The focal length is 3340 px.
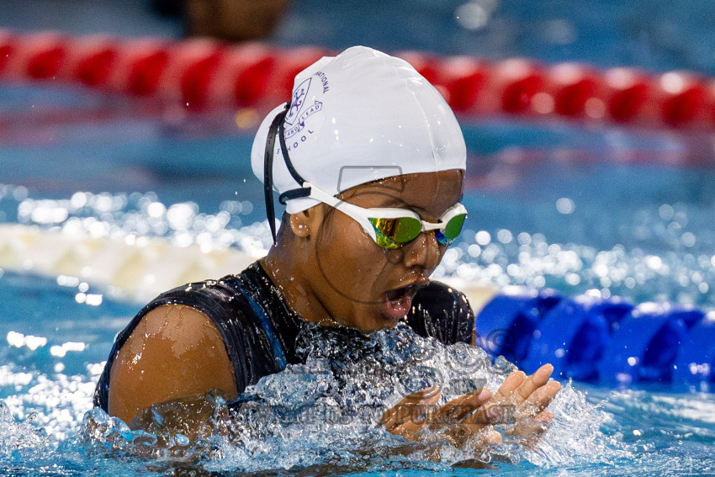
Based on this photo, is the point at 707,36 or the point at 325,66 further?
the point at 707,36

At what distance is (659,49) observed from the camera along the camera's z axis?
18351mm

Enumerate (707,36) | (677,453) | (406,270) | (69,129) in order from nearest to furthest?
(406,270) < (677,453) < (69,129) < (707,36)

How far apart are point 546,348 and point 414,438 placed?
2.44 metres

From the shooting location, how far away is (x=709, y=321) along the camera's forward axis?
27.9 feet

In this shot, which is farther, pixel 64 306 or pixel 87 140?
pixel 87 140

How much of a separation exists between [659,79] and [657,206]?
344 cm

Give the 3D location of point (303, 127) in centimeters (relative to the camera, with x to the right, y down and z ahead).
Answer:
(-10, -20, 591)

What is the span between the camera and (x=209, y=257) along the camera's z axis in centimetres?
953

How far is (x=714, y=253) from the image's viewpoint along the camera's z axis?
34.9 ft

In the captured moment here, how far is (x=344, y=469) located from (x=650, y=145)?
26.5ft

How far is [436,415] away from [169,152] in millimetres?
7715

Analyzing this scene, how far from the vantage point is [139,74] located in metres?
15.6

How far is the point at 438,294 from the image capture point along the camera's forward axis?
6.67 metres

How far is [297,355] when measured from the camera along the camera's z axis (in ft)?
19.8

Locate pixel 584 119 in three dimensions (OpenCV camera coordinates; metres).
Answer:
(1.01, -0.53, 14.93)

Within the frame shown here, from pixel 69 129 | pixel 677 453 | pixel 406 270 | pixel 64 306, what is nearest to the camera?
pixel 406 270

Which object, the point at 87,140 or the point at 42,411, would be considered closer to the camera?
the point at 42,411

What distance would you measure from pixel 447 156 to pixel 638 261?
469cm

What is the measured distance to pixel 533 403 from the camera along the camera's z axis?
5.80m

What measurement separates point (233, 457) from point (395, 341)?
1.67 ft

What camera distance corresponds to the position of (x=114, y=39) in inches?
662

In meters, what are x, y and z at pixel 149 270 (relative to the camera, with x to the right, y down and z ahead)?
(-0.59, 0.09, 9.47)
